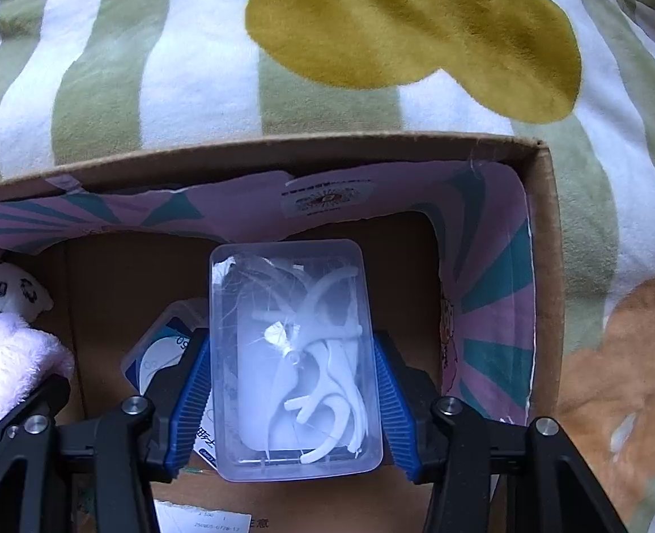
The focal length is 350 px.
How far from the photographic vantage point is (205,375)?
0.332 ft

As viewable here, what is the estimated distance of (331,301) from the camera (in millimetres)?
119

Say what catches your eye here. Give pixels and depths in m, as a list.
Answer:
- striped flowered blanket (174, 32): 0.171 m

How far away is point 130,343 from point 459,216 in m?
0.18

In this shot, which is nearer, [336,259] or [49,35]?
[336,259]

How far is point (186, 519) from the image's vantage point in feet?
0.41

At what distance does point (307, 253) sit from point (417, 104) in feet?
0.34

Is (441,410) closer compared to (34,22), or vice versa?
(441,410)

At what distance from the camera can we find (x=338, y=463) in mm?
99

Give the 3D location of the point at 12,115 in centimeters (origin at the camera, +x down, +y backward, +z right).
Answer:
(-10.7, -15.2, -22.3)

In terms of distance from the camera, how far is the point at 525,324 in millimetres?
90

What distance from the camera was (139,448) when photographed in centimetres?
6.2

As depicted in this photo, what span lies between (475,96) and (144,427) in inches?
8.35

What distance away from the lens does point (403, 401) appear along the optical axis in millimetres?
82

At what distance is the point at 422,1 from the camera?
175mm

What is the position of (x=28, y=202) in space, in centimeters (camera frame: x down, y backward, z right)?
(-2.2, -8.9, -10.7)

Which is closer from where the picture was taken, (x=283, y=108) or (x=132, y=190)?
(x=132, y=190)

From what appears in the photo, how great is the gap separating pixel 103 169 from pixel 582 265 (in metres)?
0.23
